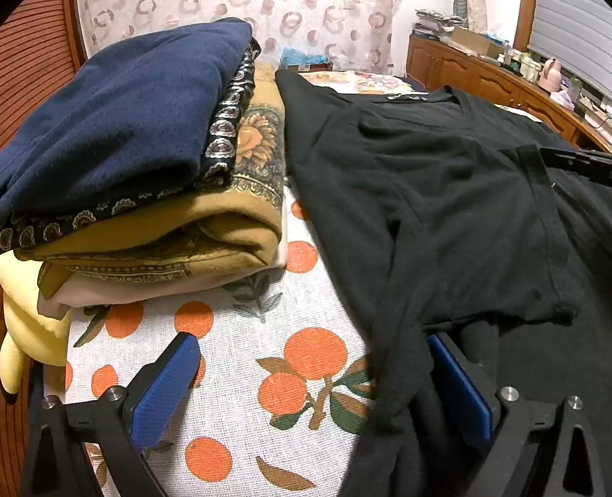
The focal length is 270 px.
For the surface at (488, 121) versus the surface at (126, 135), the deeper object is the surface at (488, 121).
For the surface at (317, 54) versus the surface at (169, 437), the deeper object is the surface at (317, 54).
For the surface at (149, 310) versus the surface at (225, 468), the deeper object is the surface at (149, 310).
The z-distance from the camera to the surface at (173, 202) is 4 inches.
